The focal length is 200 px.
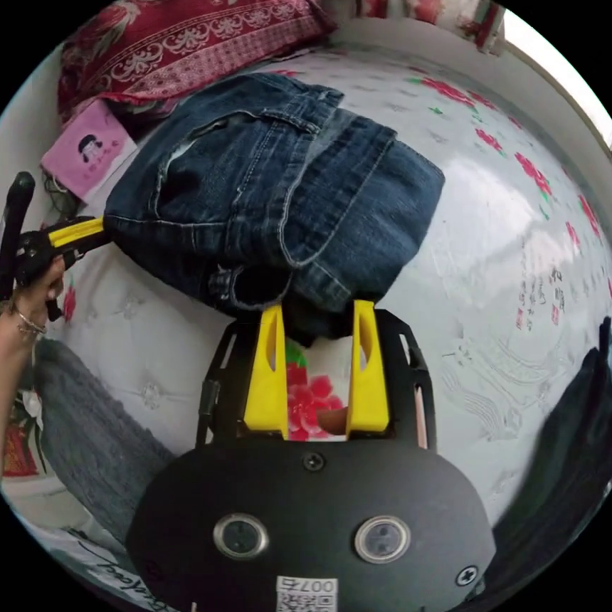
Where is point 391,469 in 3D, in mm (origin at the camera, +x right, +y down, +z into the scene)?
(23, 44, 40)

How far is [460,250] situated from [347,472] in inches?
13.49

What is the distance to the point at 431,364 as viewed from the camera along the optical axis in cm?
21.9

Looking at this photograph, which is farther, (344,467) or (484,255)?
(484,255)

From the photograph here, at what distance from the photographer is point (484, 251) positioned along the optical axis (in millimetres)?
250

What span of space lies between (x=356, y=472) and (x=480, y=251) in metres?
0.373

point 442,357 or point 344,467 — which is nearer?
point 344,467

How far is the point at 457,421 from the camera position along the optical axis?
0.661 ft

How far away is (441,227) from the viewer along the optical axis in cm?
26.5

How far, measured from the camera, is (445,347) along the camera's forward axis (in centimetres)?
22.7

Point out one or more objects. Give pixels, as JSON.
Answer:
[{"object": "gray woolly cloth", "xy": [85, 414]}, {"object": "pink box", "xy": [88, 147]}, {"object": "dark garment", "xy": [583, 414]}, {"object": "red patterned blanket", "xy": [198, 23]}]

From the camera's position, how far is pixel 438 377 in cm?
22.0

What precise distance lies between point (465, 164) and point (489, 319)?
0.350 meters

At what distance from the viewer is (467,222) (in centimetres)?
26.4

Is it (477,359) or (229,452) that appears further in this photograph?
(477,359)

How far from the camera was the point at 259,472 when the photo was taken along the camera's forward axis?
0.041 meters

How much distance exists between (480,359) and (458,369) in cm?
4.5

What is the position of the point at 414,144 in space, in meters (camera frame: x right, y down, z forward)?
(0.233, -0.351, 0.312)
